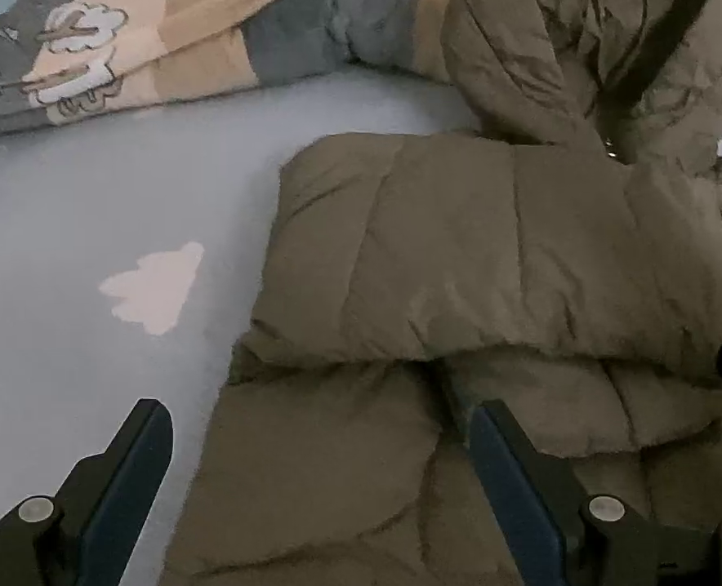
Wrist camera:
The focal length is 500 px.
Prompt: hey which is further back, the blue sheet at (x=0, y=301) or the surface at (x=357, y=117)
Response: surface at (x=357, y=117)

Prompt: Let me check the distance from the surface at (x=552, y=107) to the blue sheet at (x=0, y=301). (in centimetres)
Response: 46.0

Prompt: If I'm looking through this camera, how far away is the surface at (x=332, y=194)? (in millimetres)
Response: 268

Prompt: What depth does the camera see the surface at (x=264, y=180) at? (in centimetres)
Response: 39.6

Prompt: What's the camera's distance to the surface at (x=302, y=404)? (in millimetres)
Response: 218

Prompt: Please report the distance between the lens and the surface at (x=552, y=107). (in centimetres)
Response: 36.4

